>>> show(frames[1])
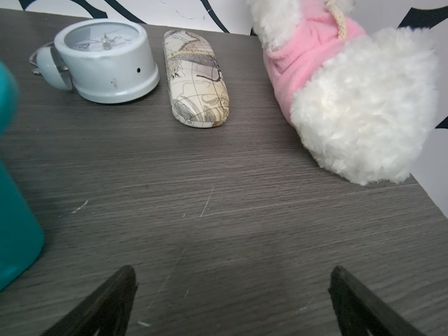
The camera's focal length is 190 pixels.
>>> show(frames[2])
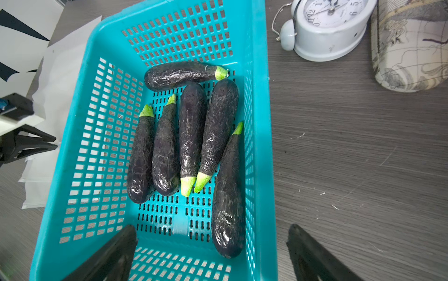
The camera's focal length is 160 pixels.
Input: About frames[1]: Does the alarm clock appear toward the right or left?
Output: left
